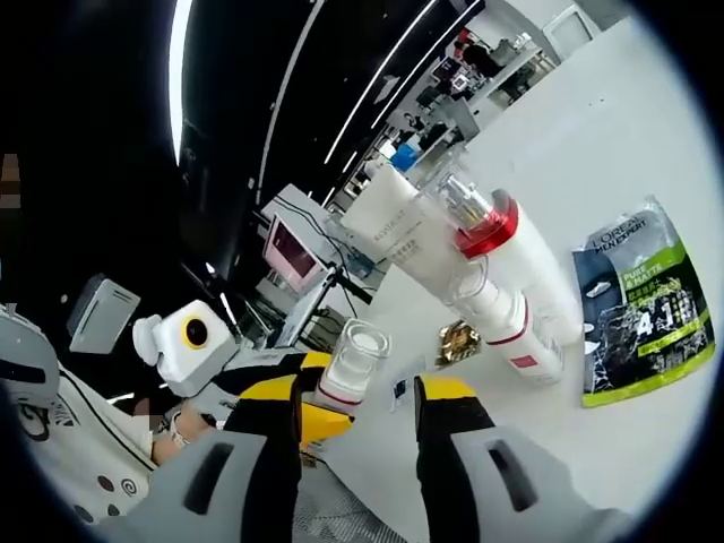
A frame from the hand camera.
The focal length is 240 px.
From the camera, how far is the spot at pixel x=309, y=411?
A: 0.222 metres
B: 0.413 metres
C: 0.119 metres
C
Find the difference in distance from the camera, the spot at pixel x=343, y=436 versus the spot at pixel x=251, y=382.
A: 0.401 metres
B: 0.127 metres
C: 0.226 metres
B
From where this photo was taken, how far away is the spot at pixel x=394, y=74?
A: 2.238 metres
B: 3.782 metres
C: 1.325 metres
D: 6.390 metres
B
